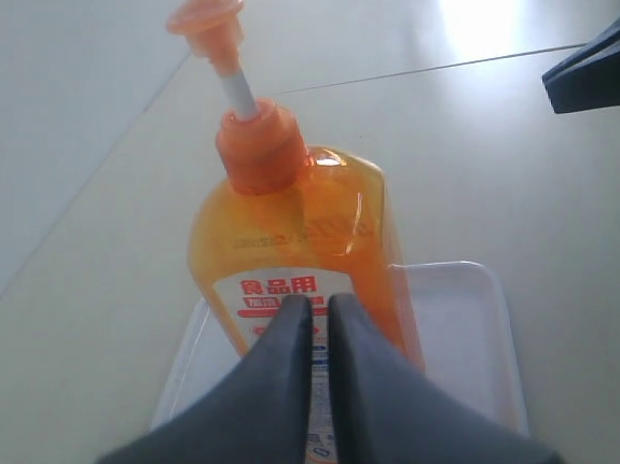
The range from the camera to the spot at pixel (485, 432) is 6.9 centimetres.
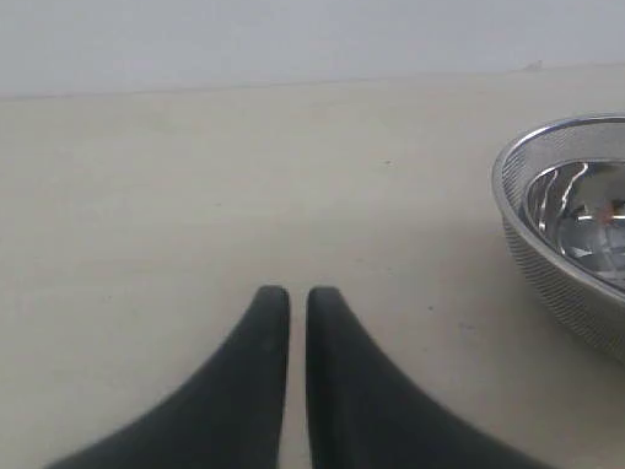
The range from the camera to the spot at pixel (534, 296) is 38.6 centimetres.
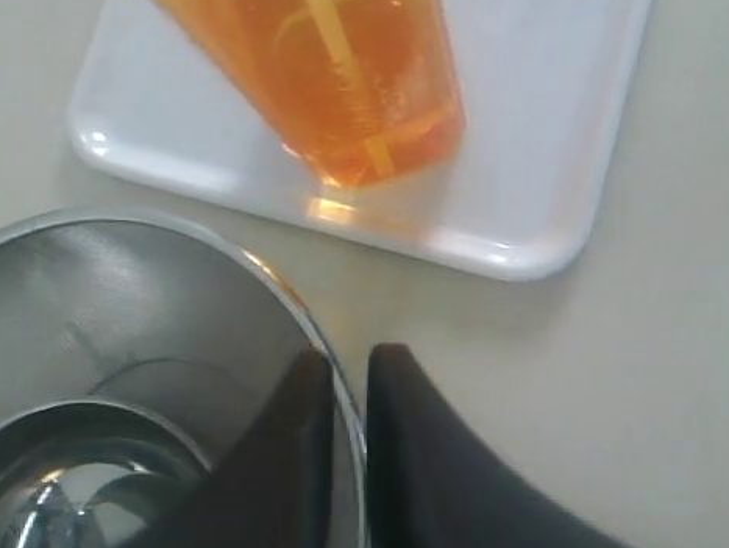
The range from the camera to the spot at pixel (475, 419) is 32.2 centimetres.
